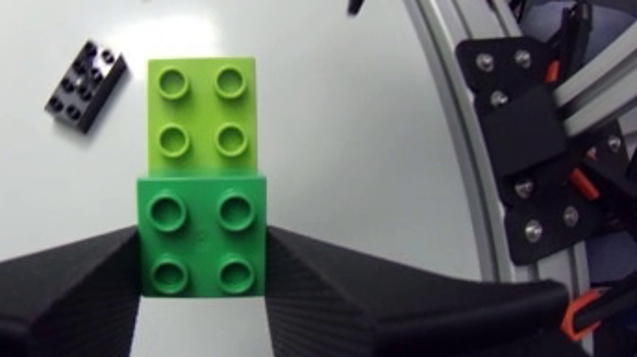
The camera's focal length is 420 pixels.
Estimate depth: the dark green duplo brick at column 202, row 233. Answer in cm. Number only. 9.6
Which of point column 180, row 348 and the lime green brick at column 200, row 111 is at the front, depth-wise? lime green brick at column 200, row 111
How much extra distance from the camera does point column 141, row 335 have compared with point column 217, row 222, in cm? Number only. 14.1
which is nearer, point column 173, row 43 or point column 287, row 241 point column 287, row 241
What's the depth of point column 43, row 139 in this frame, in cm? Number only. 25.2
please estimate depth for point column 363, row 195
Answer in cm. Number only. 28.7
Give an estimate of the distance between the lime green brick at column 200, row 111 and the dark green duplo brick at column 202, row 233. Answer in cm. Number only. 3.6
